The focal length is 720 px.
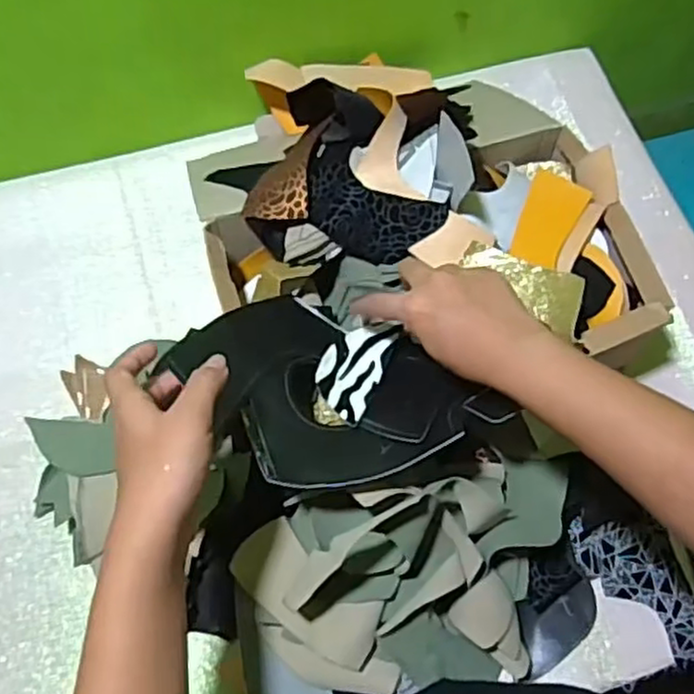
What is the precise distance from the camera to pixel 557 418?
404 millimetres

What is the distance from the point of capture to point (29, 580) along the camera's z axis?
22.18 inches

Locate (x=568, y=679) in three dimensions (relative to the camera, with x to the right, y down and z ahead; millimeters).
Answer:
(168, 251, 512)

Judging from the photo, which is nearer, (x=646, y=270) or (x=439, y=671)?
(x=439, y=671)

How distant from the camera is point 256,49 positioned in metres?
0.686

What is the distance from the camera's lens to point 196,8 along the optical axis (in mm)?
649

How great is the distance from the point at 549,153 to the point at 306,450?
1.146 ft

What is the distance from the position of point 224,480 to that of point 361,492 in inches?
5.38

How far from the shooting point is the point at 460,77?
75.6cm

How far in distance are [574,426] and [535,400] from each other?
0.028 meters

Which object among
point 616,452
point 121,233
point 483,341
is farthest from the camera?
point 121,233

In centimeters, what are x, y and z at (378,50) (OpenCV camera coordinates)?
(3.5, -28.7, 71.8)

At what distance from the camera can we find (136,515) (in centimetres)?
36.3

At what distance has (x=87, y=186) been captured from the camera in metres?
0.732

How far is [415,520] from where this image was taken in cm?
46.4

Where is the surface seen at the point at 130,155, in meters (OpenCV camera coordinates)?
(-0.207, -0.185, 0.736)

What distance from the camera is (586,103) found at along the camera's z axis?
0.745 m

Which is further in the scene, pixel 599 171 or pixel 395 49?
pixel 395 49

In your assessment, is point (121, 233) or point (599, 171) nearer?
point (599, 171)

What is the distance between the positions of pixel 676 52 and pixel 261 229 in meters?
0.593

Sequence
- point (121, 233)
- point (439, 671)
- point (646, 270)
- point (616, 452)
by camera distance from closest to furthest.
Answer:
point (616, 452) < point (439, 671) < point (646, 270) < point (121, 233)

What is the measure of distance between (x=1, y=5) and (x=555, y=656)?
0.670 m

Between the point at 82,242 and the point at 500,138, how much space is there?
40.1 centimetres
